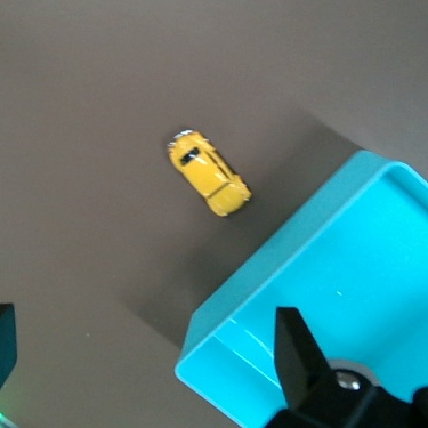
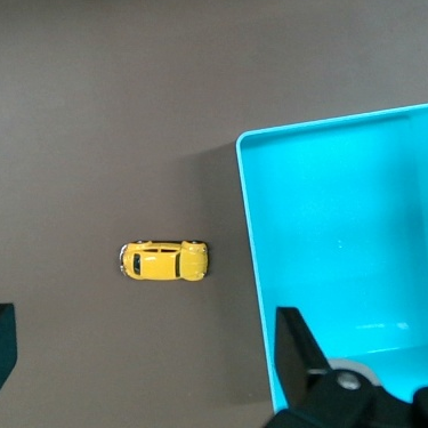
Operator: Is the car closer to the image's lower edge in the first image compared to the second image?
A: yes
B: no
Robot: B
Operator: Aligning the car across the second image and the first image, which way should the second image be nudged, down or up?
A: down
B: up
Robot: B
